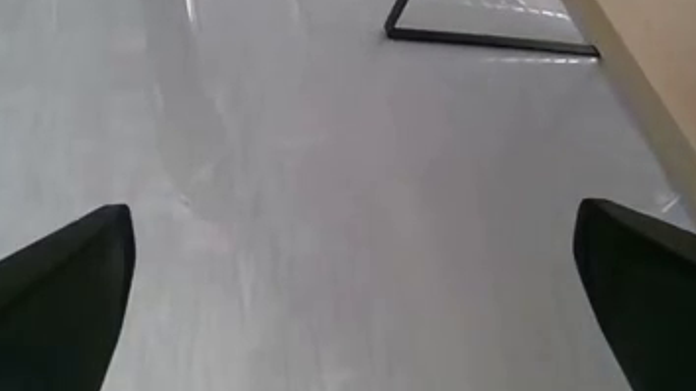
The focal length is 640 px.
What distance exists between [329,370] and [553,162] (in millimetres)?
215

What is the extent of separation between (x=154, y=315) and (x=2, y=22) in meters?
0.20

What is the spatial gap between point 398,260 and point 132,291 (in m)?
0.14

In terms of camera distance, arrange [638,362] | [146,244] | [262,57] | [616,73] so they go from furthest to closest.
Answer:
[262,57]
[146,244]
[616,73]
[638,362]

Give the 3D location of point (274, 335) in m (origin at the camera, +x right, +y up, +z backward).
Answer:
(-0.034, -0.063, -0.298)

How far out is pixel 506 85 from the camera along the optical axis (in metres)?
0.46

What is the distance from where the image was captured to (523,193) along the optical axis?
1.314 ft

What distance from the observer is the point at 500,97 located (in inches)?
17.57

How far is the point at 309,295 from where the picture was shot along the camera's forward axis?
0.32 m

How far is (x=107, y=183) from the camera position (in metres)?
0.31

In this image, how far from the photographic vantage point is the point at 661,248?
0.297ft

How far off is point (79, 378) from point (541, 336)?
0.975 feet

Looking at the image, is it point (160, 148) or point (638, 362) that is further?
point (160, 148)

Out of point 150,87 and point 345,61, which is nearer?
point 150,87

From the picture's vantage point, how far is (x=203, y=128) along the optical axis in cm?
34.9

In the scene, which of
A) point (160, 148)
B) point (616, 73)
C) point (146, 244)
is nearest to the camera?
point (616, 73)

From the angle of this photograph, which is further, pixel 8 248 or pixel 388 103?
pixel 388 103

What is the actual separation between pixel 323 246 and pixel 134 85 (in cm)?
14.0

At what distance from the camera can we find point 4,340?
0.220ft

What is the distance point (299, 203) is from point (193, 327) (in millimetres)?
89

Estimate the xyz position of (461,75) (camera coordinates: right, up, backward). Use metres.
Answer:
(0.078, 0.084, -0.446)

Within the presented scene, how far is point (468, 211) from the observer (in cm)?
37.9

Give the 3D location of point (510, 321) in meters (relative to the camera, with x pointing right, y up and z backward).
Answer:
(0.083, -0.064, -0.345)
